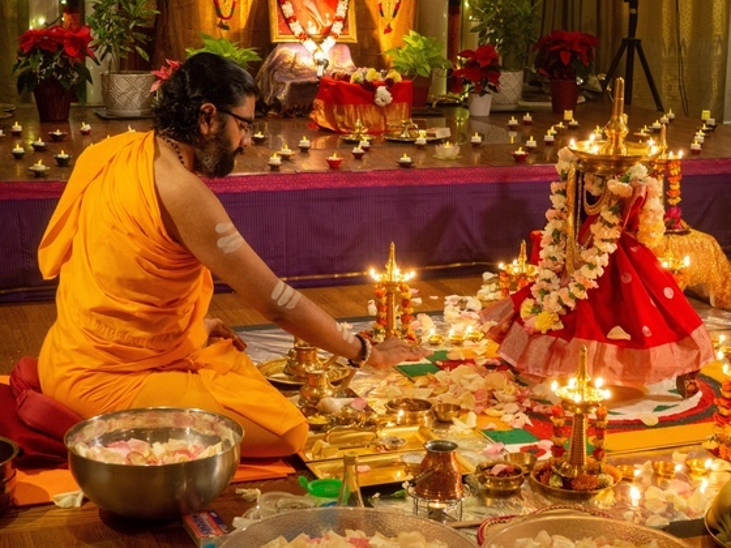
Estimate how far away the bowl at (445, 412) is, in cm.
306.9
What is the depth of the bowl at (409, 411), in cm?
305.4
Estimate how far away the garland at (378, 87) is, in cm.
603.0
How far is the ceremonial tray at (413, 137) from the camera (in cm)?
542.1
